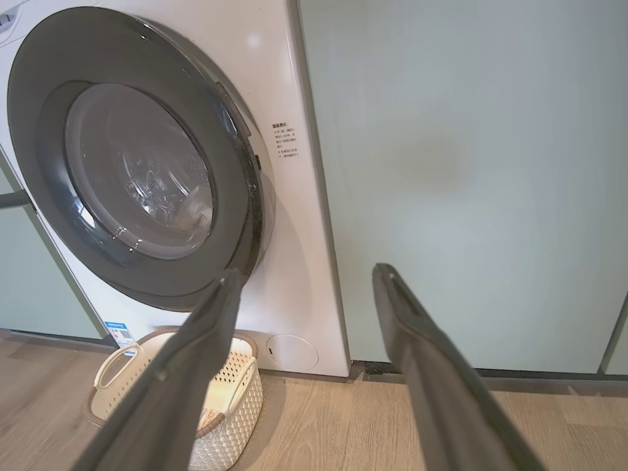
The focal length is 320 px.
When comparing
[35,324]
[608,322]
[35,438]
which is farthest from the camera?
[35,324]

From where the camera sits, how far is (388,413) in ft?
1.926

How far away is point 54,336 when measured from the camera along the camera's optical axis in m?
0.922

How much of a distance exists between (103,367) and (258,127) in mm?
596

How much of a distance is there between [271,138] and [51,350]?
938 millimetres

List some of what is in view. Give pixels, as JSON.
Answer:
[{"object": "basket", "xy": [244, 417]}]

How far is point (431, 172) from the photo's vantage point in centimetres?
42.9

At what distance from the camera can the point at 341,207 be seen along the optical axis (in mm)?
464

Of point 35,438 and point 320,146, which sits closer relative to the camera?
point 320,146

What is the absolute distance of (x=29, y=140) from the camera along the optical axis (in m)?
0.479

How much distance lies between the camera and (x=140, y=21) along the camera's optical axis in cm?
34.9

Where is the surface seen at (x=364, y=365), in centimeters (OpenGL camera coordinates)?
(10.5, -27.7, -68.2)

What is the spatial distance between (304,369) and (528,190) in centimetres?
51.5

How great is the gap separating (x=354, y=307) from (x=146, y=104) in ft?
1.470

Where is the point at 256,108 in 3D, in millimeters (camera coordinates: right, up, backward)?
(-74, 161, -403)

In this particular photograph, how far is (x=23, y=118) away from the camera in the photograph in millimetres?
457

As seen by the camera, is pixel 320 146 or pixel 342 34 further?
pixel 320 146

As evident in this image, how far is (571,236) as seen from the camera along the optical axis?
461 millimetres
